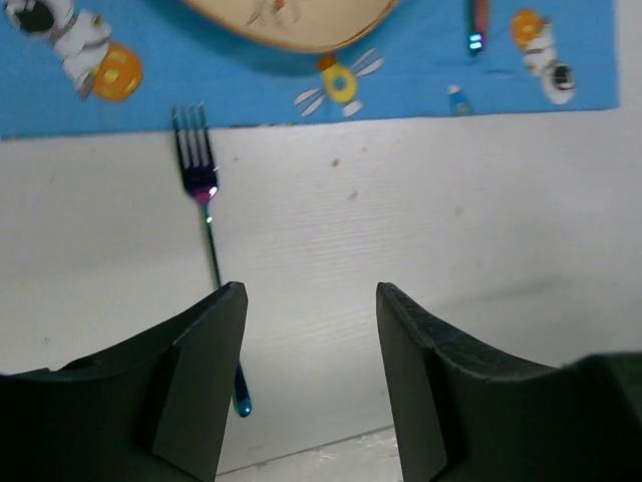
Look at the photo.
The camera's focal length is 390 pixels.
- Lateral offset, tool tip to the fork at [197, 163], in centimetres? No need to be exact.
= 8 to the left
- What is the lateral distance, with direction, from the gripper tips to the plate at [299, 25], in centimetres? No need to be exact.
= 1 to the left
- How far past the fingertips, in the pointing direction, is the fork at [197, 163], in centimetres? No need to be exact.
= 12
- Depth of the plate at [299, 25] from the viewer, in centimetres? No need to be exact.
= 26
